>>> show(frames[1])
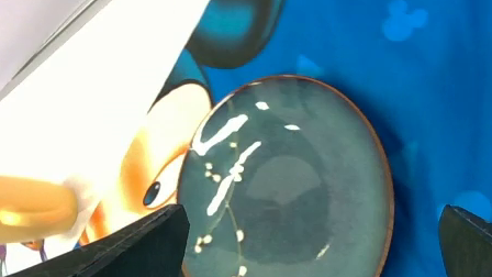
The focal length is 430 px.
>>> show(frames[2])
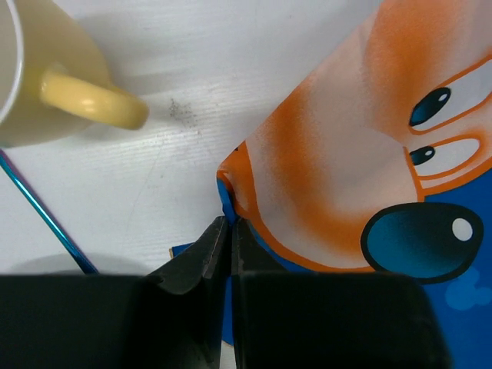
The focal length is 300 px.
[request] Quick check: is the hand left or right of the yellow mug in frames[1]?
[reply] right
